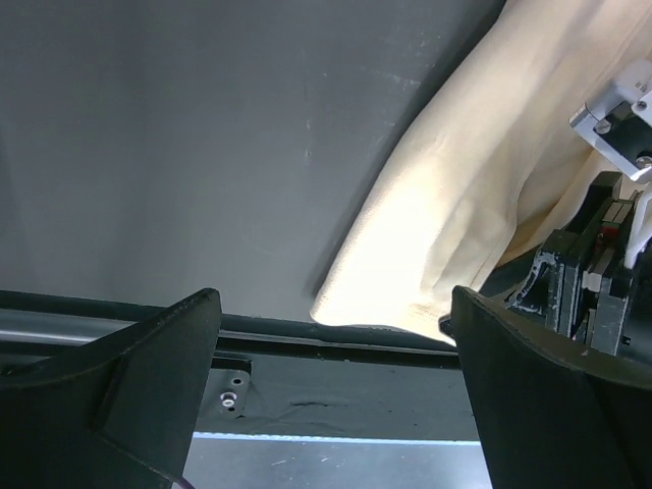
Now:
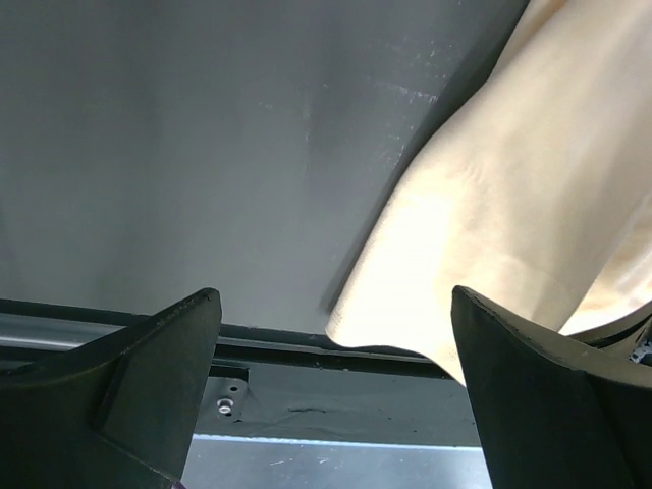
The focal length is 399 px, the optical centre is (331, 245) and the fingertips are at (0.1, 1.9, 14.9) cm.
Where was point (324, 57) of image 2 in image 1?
[323, 49]
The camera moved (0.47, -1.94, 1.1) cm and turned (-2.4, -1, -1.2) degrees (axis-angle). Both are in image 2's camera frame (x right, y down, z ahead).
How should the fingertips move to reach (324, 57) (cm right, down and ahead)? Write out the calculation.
In image 1: (323, 49)
Lens distortion: small
With the camera's turn undone = (323, 49) rotated by (2.4, 1, 1.2) degrees = (334, 28)
Shift in y = 28 - 57 = -29 px
Pixels from centre = 28 - 245 = -217 px
Depth = (focal length * move down - pixels from centre * move ahead) / shift = (399 * (-1.94) - (-217) * 1.1) / (-29) = (-774.06 - (-238.7)) / (-29) = -535.36 / (-29) = 18.5 cm
Right of the camera = (x - centre x) * depth / focal length = (324 - 331) * 18.5 / 399 = -0.3 cm
Down from the camera = (y - centre y) * depth / focal length = (57 - 245) * 18.5 / 399 = -8.7 cm
From the fingertips = (right, down, depth) - fingertips = (-0.3, -8.7, 18.5) - (0.1, 1.9, 14.9) = (-0.4, -10.6, 3.6) cm
Between the fingers? no
